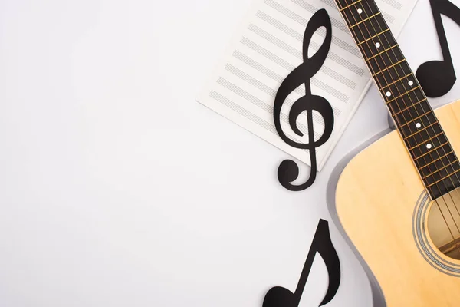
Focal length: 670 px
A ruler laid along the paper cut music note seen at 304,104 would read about 11.0 inches.
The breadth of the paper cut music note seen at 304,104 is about 3.5 inches.
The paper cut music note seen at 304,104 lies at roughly 41.1 inches from the camera.
